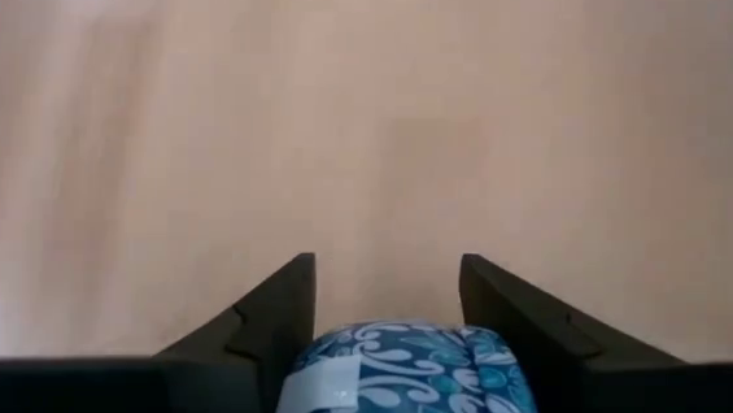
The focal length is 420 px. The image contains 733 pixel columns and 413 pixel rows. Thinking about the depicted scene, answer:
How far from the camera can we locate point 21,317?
142 millimetres

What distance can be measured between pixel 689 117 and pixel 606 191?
44 mm

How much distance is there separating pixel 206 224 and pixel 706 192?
176 mm

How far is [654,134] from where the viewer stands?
0.509ft

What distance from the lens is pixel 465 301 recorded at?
102mm

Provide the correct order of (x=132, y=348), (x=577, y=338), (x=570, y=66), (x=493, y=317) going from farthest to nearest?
(x=570, y=66), (x=132, y=348), (x=493, y=317), (x=577, y=338)

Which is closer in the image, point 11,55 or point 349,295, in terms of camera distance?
point 349,295

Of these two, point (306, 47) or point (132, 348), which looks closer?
point (132, 348)

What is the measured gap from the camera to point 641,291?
0.141 metres

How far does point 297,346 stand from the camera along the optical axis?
0.082m

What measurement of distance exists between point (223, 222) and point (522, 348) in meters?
0.110

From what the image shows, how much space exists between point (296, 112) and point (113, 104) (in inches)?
2.89

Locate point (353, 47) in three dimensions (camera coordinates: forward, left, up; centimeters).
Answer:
(16.6, 0.5, 6.3)

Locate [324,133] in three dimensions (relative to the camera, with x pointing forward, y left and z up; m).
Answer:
(0.157, 0.016, 0.027)

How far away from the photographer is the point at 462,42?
16.6 cm

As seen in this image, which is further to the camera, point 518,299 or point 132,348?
point 132,348

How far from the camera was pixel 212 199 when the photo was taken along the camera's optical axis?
0.496ft

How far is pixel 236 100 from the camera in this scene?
0.161m

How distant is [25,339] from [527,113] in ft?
0.641

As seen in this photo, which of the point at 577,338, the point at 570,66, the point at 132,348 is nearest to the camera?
the point at 577,338

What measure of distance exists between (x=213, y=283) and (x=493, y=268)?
9.5 centimetres

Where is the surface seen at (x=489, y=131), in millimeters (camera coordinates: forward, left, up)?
(156, -45, 28)

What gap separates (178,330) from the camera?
140mm
